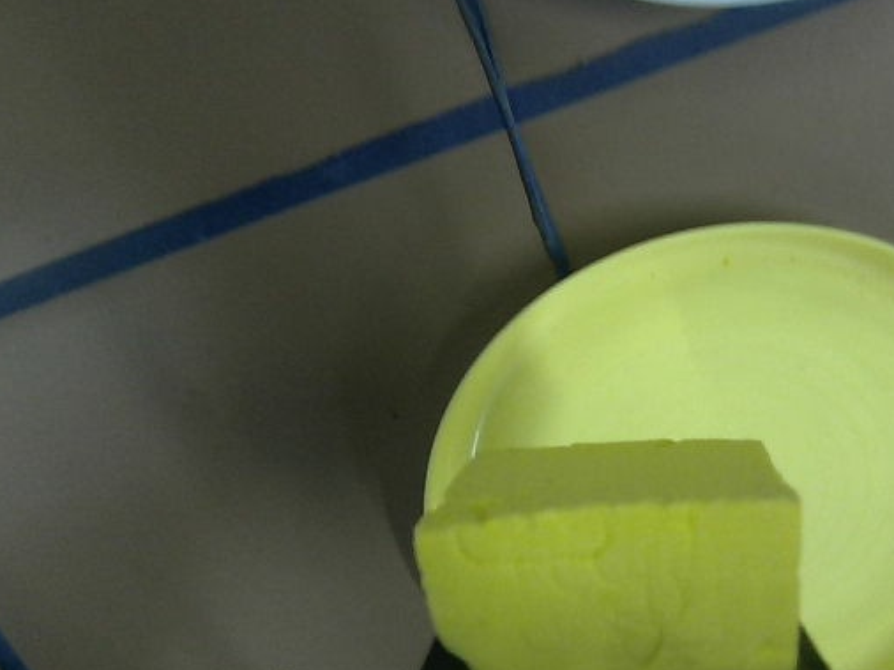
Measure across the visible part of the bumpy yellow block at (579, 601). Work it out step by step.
Actual span ~ 5.8 cm
Edges: (428, 601), (797, 601)
Apparent span = 797 - 428 = 369 px
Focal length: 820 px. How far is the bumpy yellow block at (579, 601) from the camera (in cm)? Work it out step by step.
Depth = focal length * actual span / apparent span = 820 * 5.8 / 369 = 12.9 cm
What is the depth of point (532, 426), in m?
0.256
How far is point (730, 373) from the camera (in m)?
0.248
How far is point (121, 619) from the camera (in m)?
0.291
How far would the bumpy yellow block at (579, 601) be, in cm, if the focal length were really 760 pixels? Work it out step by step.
Depth = focal length * actual span / apparent span = 760 * 5.8 / 369 = 11.9 cm
